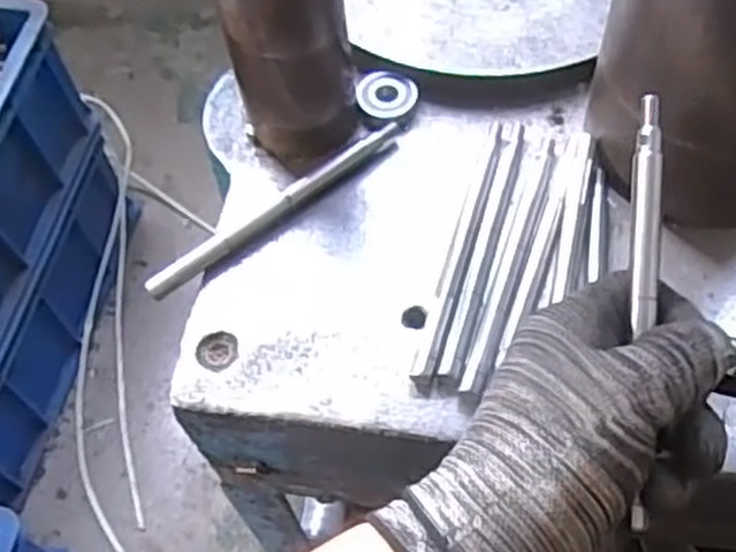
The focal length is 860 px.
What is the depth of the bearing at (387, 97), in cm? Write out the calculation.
Opposite edges: (355, 96), (419, 96)
Real size: about 3.8 cm
Apparent size = 419 - 355 = 64 px
Distance from the camera = focal length * real size / apparent size = 860 * 3.8 / 64 = 51.1 cm
